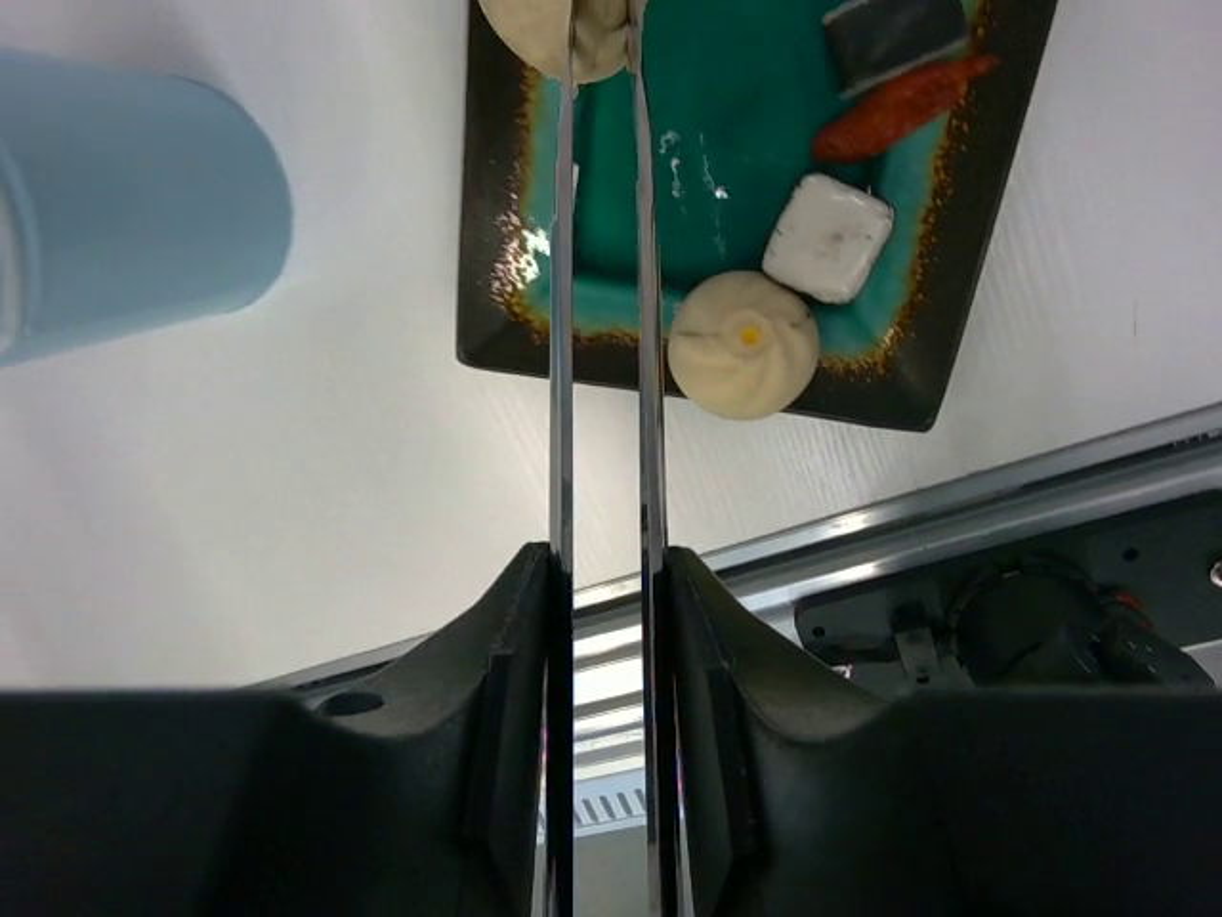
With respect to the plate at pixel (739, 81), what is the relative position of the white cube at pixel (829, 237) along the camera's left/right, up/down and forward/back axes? 32 millimeters to the right, 63 millimeters down, 7 millimeters back
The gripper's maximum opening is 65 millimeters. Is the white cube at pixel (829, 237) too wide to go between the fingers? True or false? false
